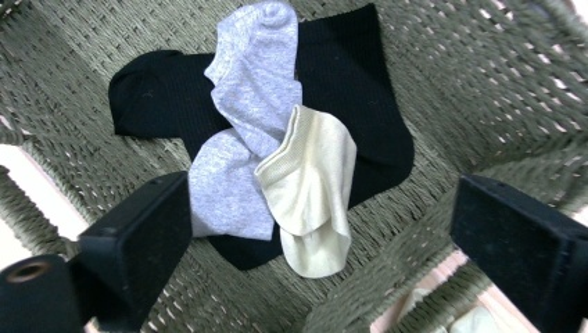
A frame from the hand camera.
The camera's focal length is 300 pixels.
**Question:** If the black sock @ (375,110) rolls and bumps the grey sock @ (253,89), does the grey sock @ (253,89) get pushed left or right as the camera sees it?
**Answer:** left

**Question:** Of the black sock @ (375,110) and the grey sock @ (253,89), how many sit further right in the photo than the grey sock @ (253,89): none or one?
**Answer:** one

